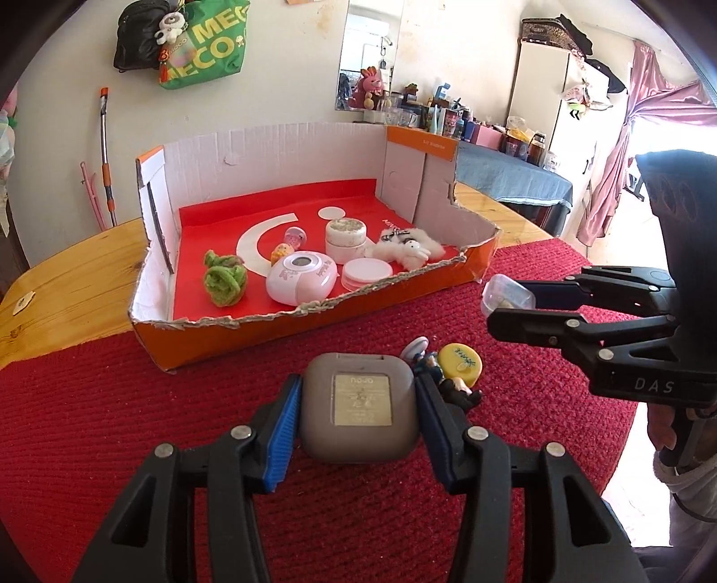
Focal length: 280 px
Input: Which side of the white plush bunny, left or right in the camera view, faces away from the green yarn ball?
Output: right
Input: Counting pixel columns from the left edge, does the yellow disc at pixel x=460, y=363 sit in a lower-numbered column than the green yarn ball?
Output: no
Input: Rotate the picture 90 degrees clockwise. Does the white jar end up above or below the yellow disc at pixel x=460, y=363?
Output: above
